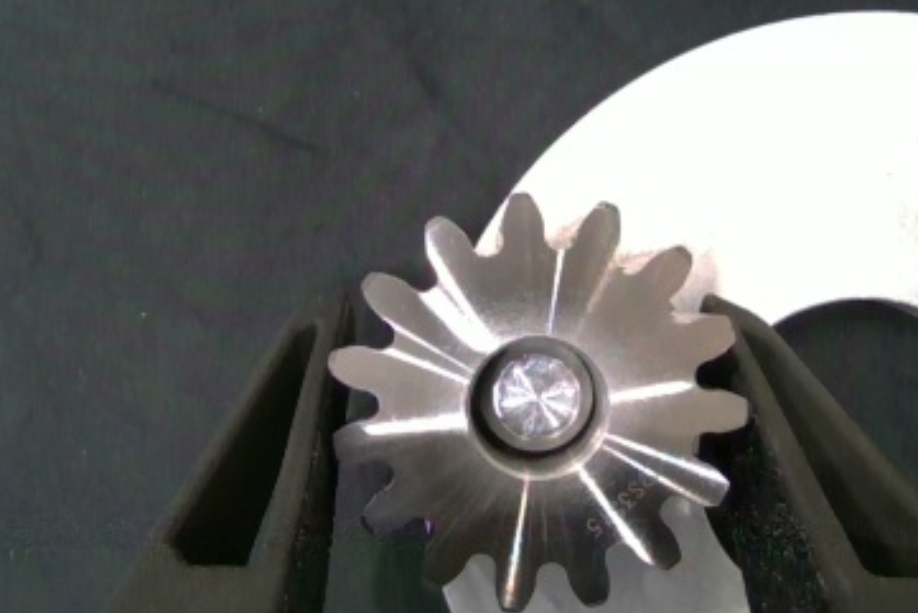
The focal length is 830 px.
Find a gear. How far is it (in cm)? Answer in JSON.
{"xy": [540, 423], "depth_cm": 9.9}
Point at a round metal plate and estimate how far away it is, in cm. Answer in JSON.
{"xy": [789, 156], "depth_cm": 12.8}
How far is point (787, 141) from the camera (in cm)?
12.8
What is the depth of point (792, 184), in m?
0.128
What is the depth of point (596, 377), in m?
0.099
